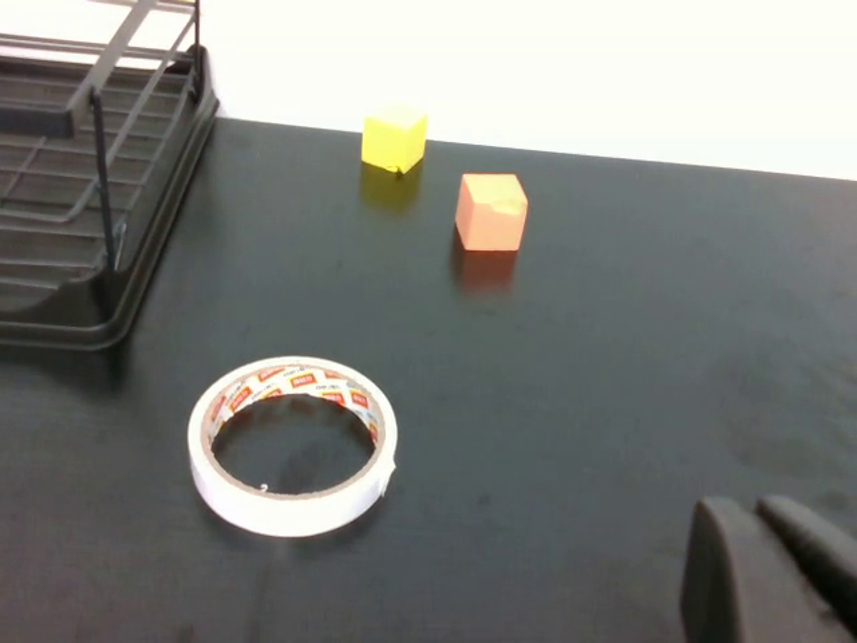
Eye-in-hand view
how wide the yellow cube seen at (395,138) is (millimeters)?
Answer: 47 mm.
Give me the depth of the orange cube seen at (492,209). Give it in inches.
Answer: 20.8 in.
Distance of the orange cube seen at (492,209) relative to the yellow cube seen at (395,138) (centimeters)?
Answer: 11.1 cm.
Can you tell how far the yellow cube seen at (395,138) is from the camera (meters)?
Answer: 0.594 m.
